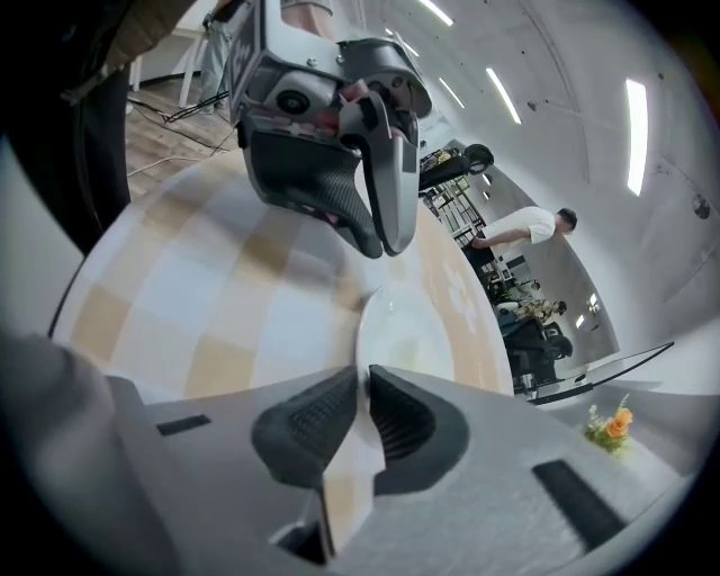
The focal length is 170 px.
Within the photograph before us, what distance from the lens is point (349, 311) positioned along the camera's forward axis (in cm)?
13.1

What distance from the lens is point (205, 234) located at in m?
0.079

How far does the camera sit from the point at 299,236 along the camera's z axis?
129mm

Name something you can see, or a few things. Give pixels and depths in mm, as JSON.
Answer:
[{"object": "plate", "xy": [399, 332], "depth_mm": 154}]

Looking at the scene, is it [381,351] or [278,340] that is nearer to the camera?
[278,340]

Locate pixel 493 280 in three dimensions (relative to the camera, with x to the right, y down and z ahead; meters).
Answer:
(3.163, -0.046, 3.459)

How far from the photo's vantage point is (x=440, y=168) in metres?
0.839

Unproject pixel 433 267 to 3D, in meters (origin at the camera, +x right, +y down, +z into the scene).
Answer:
(0.140, -0.030, 0.312)

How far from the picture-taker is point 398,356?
0.468 ft

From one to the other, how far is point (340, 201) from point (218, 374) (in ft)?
0.428

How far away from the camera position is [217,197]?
0.092 metres

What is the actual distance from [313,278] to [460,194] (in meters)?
5.004

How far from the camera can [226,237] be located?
8.9 centimetres

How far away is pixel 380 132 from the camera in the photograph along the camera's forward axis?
83 mm

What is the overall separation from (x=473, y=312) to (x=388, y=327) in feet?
1.165

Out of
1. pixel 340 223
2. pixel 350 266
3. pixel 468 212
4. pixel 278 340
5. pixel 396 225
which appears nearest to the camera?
pixel 278 340

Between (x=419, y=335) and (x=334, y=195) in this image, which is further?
(x=419, y=335)

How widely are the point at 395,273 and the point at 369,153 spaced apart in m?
0.136
